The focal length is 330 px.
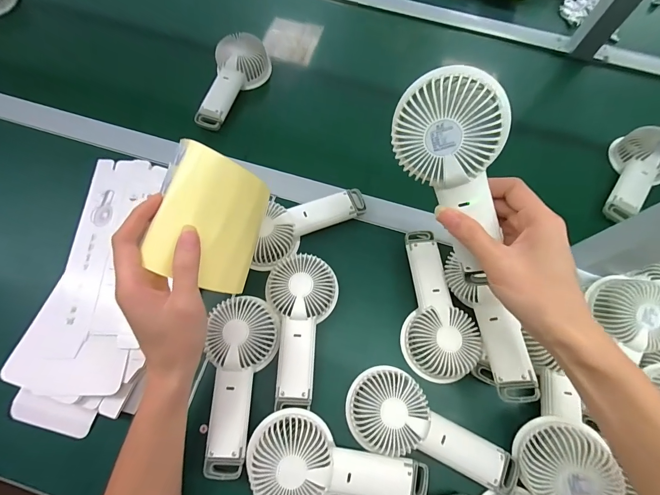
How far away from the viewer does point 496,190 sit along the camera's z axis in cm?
27.7

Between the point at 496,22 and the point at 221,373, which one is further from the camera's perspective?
the point at 496,22

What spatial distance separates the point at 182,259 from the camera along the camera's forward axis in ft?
0.868

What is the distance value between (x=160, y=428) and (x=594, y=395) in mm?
344

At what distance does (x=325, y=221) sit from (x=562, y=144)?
49.4 centimetres

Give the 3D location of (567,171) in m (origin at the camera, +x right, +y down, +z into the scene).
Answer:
(0.405, -0.129, 0.557)

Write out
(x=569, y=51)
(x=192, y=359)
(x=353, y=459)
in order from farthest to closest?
(x=569, y=51), (x=353, y=459), (x=192, y=359)

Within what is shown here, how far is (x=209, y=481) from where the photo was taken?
1.114 ft

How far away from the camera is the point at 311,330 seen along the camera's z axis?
378 mm

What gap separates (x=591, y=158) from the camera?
1.799 ft

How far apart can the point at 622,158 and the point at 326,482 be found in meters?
0.616

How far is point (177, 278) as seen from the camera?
0.864 ft

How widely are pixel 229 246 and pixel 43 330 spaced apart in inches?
10.15

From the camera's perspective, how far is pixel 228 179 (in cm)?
28.2

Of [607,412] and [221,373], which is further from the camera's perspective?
[221,373]

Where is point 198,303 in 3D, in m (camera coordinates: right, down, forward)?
(-0.111, 0.047, 0.276)

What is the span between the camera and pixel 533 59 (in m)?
0.653

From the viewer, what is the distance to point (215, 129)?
0.495 meters

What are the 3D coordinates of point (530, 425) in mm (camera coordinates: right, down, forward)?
(214, 190, 348)

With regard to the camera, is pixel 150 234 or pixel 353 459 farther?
pixel 353 459

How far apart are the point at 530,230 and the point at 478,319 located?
0.537 ft

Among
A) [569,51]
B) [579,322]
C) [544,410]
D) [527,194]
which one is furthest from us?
[569,51]
